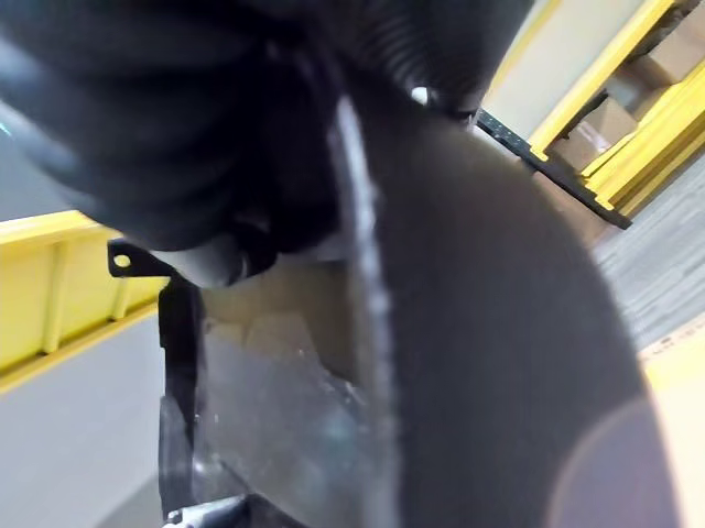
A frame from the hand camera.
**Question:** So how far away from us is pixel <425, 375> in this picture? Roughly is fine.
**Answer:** Around 62 mm.

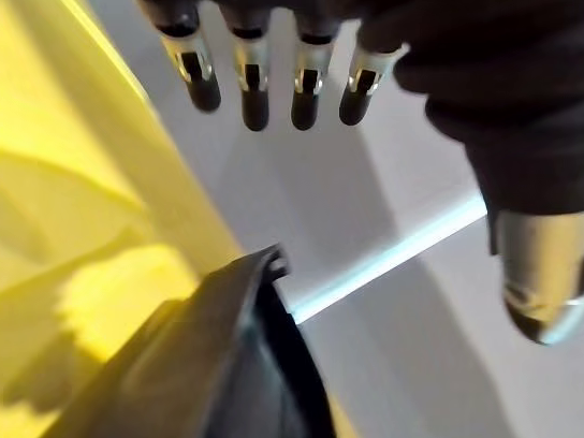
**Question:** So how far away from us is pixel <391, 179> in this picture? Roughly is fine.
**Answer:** Around 665 mm.

